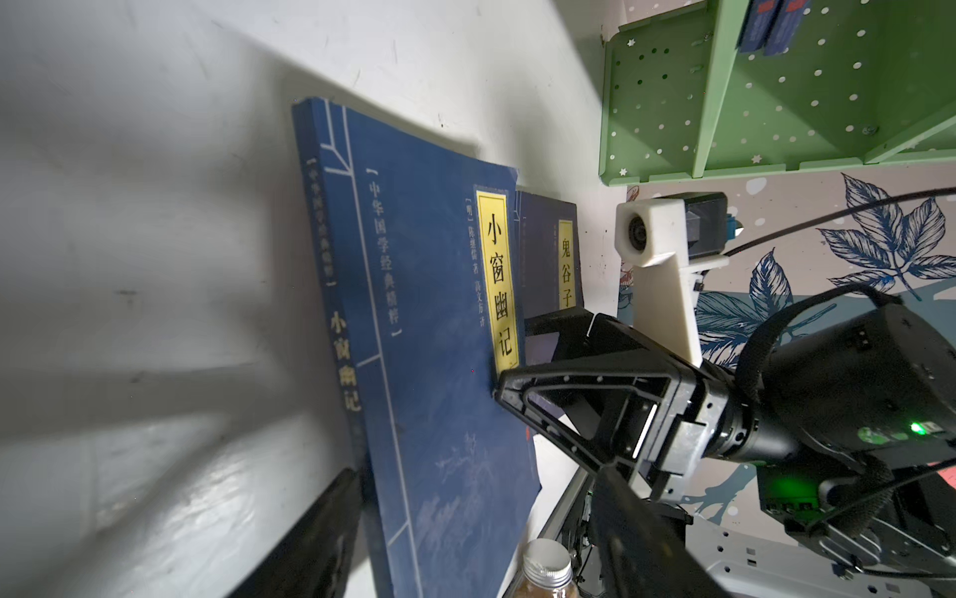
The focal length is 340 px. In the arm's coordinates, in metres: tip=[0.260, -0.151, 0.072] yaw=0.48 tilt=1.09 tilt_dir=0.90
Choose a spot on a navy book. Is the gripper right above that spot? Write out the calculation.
Navy book: pixel (413, 215)
Where the gripper would land: (404, 459)
Gap right in the picture ≈ 0.017 m
Gap up in the picture ≈ 0.074 m
Picture right, in the arm's axes = (cos(yaw), sin(yaw)) = (cos(0.48), sin(0.48)) = (0.887, 0.462)
Picture up, in the arm's axes = (-sin(yaw), cos(yaw)) = (-0.462, 0.887)
Move = gap right · picture right + gap up · picture up = 0.017 · (0.887, 0.462) + 0.074 · (-0.462, 0.887) = (-0.019, 0.073) m
New position = tip + move = (0.260, -0.151) + (-0.019, 0.073) = (0.241, -0.078) m
Distance to move = √((-0.019)² + 0.073²) = 0.075 m
Lined up (within 0.02 m)? 0.075 ≥ 0.02, so no
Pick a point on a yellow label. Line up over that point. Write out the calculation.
Yellow label: pixel (493, 204)
Where the gripper would land: (404, 459)
Gap right in the picture ≈ 0.083 m
Gap up in the picture ≈ 0.085 m
Picture right, in the arm's axes = (cos(yaw), sin(yaw)) = (cos(0.48), sin(0.48)) = (0.887, 0.462)
Picture up, in the arm's axes = (-sin(yaw), cos(yaw)) = (-0.462, 0.887)
Move = gap right · picture right + gap up · picture up = 0.083 · (0.887, 0.462) + 0.085 · (-0.462, 0.887) = (0.034, 0.114) m
New position = tip + move = (0.260, -0.151) + (0.034, 0.114) = (0.294, -0.037) m
Distance to move = √(0.034² + 0.114²) = 0.119 m
Lined up before the move (within 0.02 m)? 0.119 ≥ 0.02, so no
